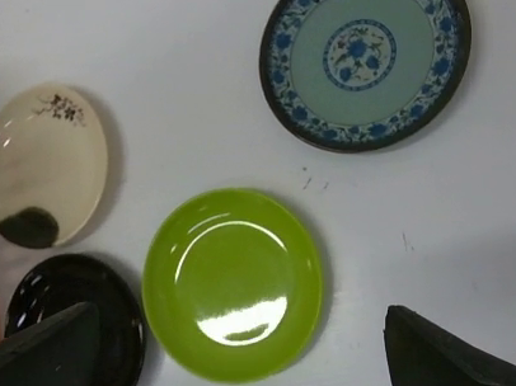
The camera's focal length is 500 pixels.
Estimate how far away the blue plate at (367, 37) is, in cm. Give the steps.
Actual size ≈ 15.0 cm
Opposite edges: (261, 52), (469, 52)
Size in the image = 469 - 261 = 208 px
Distance = focal length × actual size / size in the image = 500 × 15.0 / 208 = 36.1 cm
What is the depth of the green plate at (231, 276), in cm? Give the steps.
Actual size ≈ 15.0 cm
Opposite edges: (232, 189), (232, 382)
Size in the image = 382 - 189 = 193 px
Distance = focal length × actual size / size in the image = 500 × 15.0 / 193 = 38.9 cm
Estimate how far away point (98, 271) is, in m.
0.43
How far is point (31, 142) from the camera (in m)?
0.48
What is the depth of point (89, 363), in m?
0.14
